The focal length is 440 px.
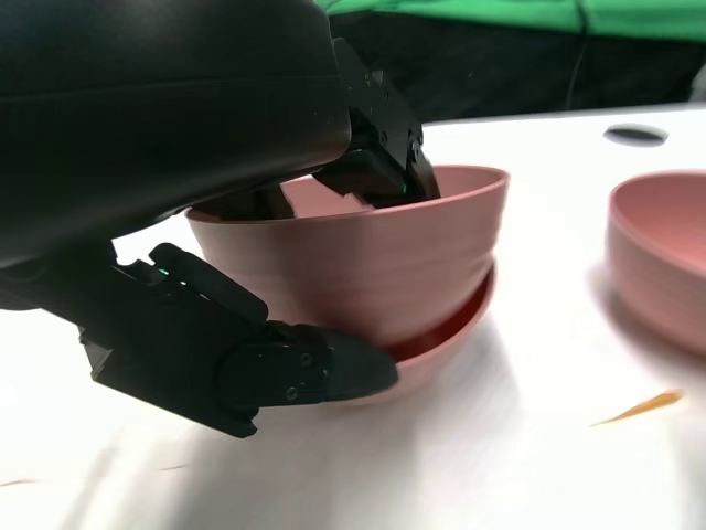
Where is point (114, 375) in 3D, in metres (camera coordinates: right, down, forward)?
(-0.047, 0.021, 0.083)

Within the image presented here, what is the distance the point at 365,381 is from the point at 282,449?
0.069 metres

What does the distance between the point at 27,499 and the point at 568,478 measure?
197 millimetres

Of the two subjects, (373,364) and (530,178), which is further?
(530,178)

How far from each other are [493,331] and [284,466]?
12.5 centimetres

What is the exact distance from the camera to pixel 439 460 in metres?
0.169

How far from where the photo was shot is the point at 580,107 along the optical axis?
843mm

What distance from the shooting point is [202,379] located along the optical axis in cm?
9.4

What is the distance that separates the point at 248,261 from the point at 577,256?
23.6cm

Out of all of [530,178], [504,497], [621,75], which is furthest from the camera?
[621,75]

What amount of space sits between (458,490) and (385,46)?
2.411ft

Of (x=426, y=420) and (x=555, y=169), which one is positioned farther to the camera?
(x=555, y=169)

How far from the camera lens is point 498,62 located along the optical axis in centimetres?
78.1

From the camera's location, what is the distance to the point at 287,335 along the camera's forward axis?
11.1 centimetres

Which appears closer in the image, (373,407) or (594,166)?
(373,407)

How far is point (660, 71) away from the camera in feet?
2.754

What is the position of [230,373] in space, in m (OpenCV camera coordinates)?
(-0.029, 0.024, 0.098)

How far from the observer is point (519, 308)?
24.4cm

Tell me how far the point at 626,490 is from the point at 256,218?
6.33 inches

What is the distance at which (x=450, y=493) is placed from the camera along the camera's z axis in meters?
0.159

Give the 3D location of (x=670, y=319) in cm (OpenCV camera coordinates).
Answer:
(14.6, 2.6, 20.3)

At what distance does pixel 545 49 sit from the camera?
78.5cm

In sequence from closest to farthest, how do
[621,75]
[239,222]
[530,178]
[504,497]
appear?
[239,222], [504,497], [530,178], [621,75]
